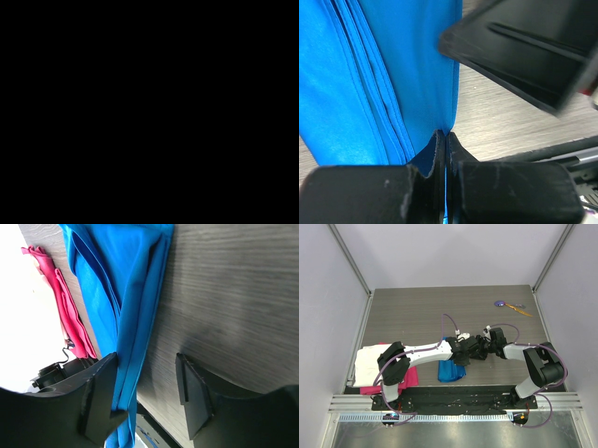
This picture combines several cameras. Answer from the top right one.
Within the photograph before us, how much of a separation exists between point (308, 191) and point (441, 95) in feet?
0.428

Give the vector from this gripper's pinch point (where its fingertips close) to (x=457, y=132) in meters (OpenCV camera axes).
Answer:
(0.013, 0.004, 0.061)

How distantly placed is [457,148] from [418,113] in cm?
7.8

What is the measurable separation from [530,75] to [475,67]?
0.103 ft

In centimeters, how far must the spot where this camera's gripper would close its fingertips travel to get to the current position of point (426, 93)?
4.1

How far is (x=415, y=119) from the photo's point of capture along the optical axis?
174 mm

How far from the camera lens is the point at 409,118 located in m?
0.174

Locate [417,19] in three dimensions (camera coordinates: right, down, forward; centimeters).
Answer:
(-2.4, -7.1, 13.8)

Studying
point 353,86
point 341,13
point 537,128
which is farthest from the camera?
point 537,128

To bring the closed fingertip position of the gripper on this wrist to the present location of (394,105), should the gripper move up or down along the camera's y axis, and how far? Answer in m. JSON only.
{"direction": "up", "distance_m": 0.025}

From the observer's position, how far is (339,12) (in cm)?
13.3

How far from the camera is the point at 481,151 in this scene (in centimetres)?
23.1

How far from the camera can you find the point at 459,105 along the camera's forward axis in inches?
7.60

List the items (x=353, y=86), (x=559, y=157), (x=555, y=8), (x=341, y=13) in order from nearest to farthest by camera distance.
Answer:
(x=555, y=8) → (x=341, y=13) → (x=353, y=86) → (x=559, y=157)

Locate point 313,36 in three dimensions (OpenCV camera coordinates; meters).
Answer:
(-0.103, -0.058, 0.138)

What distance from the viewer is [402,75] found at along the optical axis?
0.157 m

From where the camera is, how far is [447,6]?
0.443ft

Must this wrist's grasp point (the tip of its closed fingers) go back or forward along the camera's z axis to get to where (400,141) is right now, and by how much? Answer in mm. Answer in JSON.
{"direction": "forward", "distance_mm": 33}

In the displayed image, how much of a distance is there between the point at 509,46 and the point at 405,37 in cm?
8.8

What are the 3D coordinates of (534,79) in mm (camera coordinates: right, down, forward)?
(40, -16, 86)

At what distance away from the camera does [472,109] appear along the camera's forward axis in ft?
0.650

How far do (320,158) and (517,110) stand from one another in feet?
0.713

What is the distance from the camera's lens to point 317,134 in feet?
0.570

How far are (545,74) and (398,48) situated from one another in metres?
0.112

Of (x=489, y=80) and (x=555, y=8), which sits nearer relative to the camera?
(x=555, y=8)

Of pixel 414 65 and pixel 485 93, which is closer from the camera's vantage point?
pixel 414 65
